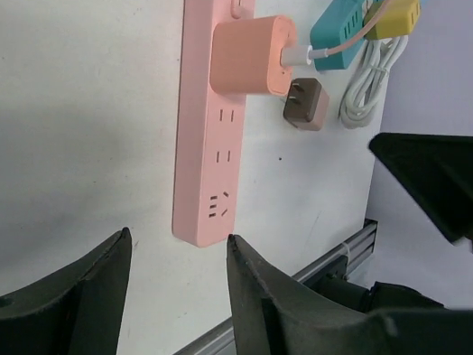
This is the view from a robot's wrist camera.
- A person facing toward the camera: which side of the peach-pink plug block at <251, 54> is the yellow plug at <396, 15> on for them, right or left?
= left
- Which horizontal direction in the image must a gripper holding the yellow plug at <396, 15> go to deliver it to the peach-pink plug block at <251, 54>, left or right?
= left
- To crop this photo so the brown two-pin plug at <307, 103> stays in but the pink power strip at <212, 116> is cut off, which side should I trim from, right or left?
= left
- If the camera rolled a half turn around its lens axis, which side of the image would the teal power strip at <347, 24> be on, left or right?
= left
- Of the yellow plug at <396, 15> and the peach-pink plug block at <251, 54>, is the yellow plug at <396, 15> the one that isn't nearer the camera?
= yes
